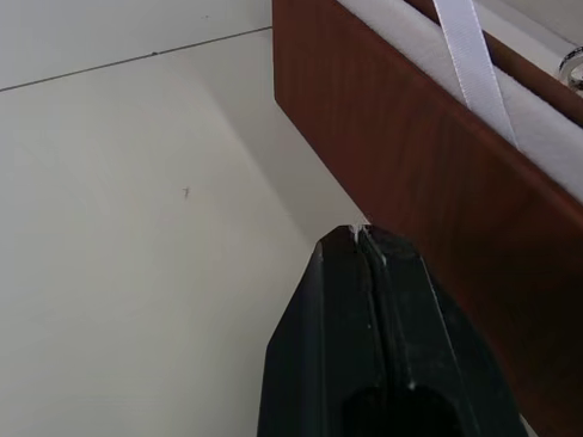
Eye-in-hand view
the surface at (560, 344) depth (from camera) (millimetres)	80
the white ribbon at (454, 6) or the surface at (194, 240) farther away	surface at (194, 240)
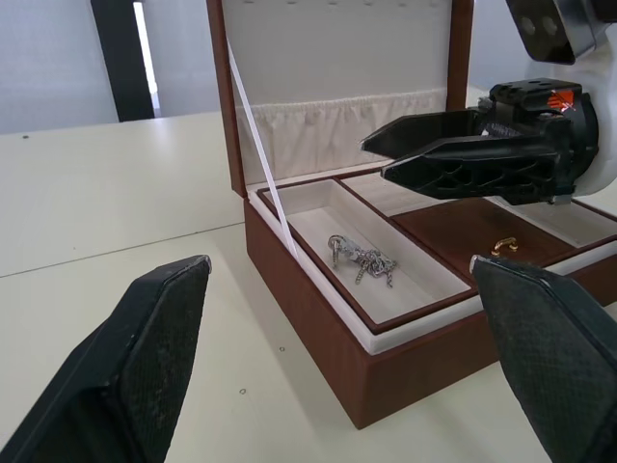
the gold handle at (503, 244) depth (from camera) (millimetres)	220
the surface at (260, 109) or the surface at (441, 335) farther away	surface at (260, 109)
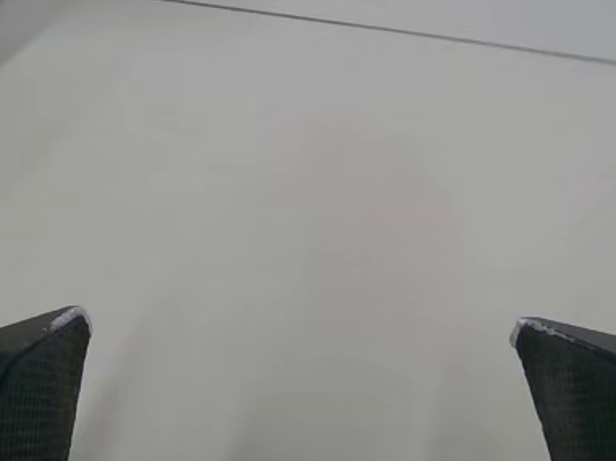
the surface at (532, 389) depth (from camera) (millimetres)	97
the surface at (261, 7) or the surface at (73, 312) farther away	surface at (261, 7)
